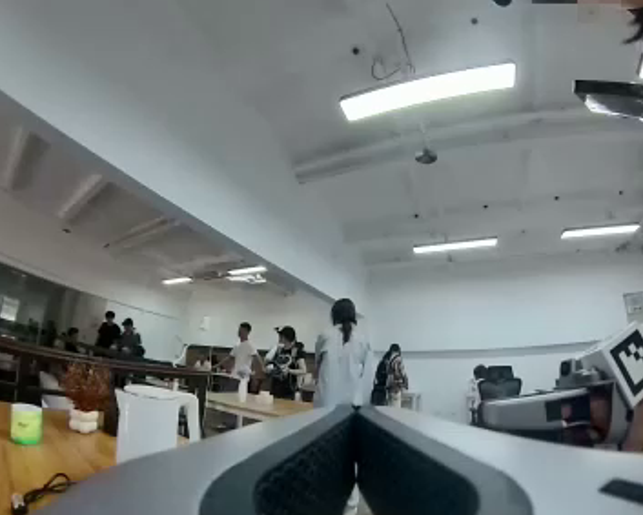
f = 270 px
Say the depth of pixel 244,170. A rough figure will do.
~9ft.
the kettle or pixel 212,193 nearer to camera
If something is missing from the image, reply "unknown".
The kettle.
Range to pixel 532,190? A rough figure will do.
~10ft.
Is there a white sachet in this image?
No.
